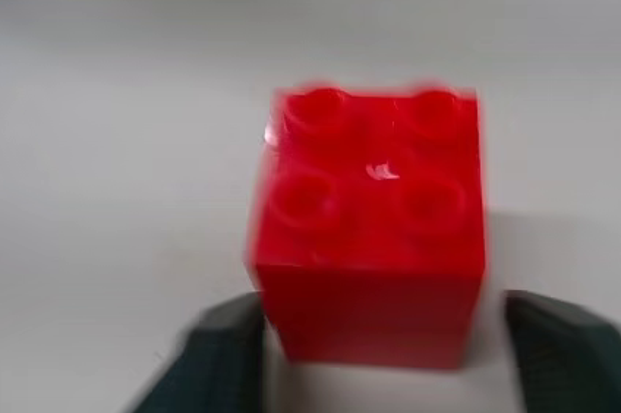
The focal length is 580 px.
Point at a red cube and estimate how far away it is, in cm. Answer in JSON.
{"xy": [366, 242], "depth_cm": 7.9}
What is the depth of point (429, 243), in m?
0.079
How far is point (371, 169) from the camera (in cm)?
8.5
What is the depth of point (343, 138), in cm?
8.8
